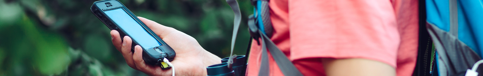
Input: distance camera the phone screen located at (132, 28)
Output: about 61.2 cm
